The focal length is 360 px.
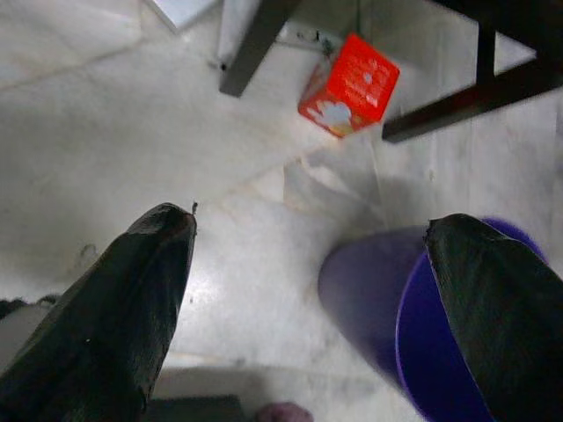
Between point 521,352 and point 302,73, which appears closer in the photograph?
point 521,352

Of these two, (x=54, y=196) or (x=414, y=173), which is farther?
(x=414, y=173)

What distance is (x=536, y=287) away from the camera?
2.55 inches

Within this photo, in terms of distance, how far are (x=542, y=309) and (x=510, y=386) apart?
0.059 feet

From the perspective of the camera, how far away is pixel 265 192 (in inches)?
25.53

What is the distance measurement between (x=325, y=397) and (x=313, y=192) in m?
0.39

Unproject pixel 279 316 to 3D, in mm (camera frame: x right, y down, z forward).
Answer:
(-6, 197, 648)

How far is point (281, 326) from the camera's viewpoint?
2.130 ft

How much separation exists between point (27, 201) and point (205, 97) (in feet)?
1.03

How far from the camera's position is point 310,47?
0.66m

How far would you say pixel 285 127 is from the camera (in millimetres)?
660

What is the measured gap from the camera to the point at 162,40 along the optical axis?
1.912 ft

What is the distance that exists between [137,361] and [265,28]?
433 mm

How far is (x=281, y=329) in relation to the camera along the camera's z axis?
0.65 m

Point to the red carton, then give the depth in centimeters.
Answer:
[349, 84], 55.7 centimeters

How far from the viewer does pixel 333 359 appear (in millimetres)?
688

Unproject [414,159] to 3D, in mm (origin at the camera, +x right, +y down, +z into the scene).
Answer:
(283, -104, 766)
